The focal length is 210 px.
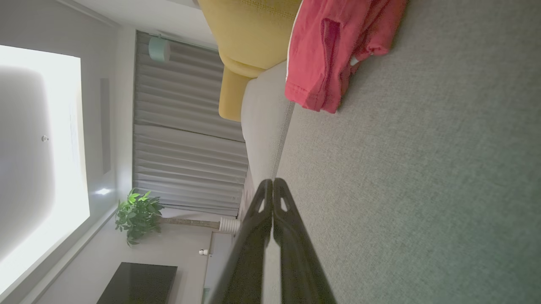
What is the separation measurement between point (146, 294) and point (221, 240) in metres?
1.16

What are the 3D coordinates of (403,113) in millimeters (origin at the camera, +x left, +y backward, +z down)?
(-98, -152, -41)

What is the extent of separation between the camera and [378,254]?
15.5 cm

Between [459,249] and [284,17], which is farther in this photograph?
[284,17]

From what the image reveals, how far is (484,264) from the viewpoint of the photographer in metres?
0.10

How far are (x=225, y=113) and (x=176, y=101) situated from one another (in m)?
1.18

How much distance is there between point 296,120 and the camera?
383 millimetres

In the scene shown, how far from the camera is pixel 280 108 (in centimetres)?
66.1

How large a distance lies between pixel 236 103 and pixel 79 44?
1979 mm

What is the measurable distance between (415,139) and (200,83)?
391.9cm

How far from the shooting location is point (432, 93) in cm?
13.4

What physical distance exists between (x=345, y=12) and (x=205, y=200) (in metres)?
4.45

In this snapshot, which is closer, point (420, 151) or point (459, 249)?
point (459, 249)

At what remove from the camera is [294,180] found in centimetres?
32.4

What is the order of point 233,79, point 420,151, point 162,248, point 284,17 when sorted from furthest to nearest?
point 162,248 → point 233,79 → point 284,17 → point 420,151

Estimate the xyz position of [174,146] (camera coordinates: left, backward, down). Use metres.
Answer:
(1.758, -3.788, -0.401)

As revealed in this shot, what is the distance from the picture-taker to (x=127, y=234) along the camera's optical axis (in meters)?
3.22

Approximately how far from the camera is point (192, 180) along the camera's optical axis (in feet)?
13.40

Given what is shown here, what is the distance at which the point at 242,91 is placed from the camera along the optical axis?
283.2 cm

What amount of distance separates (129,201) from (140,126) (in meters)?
1.28

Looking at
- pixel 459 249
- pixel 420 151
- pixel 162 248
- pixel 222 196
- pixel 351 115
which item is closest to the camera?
pixel 459 249

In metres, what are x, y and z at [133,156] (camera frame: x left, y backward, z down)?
(2.452, -3.693, -0.227)

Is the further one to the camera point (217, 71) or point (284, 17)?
point (217, 71)
